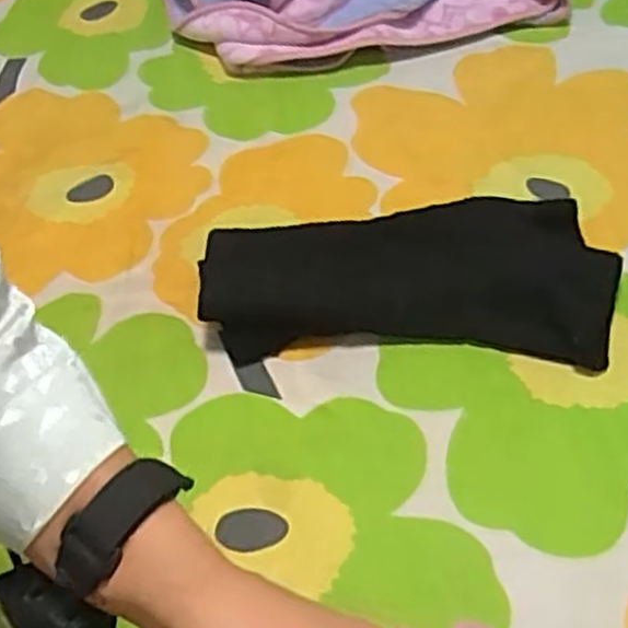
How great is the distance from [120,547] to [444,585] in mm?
336

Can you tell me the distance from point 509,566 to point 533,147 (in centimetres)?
47.0

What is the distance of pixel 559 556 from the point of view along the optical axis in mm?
632

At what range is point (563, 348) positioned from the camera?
0.732m

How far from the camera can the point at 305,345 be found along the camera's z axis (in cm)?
74.9

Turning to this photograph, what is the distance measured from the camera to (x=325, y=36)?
969 millimetres

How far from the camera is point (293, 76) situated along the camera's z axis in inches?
38.69

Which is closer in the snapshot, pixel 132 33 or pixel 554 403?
pixel 554 403

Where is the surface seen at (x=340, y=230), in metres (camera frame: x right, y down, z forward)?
(0.025, -0.080, 0.795)

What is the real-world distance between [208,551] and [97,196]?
599mm

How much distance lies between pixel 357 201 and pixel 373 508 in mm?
328

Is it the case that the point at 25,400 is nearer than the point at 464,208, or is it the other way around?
the point at 25,400

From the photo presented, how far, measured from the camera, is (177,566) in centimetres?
34.4

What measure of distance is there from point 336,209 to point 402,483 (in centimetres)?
29.8

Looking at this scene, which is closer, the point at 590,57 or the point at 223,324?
the point at 223,324

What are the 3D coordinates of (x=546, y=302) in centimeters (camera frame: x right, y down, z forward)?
(20.2, -1.2, 75.7)

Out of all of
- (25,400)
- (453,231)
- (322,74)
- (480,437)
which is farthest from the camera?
(322,74)

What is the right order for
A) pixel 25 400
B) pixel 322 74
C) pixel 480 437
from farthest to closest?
pixel 322 74 > pixel 480 437 > pixel 25 400

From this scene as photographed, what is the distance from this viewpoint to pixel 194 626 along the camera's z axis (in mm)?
333

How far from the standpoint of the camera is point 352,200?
0.860 m

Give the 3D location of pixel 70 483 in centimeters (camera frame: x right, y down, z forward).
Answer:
(-10.1, 6.9, 35.7)

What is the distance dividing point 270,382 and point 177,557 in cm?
38.6

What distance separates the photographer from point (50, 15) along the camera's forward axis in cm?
109.3
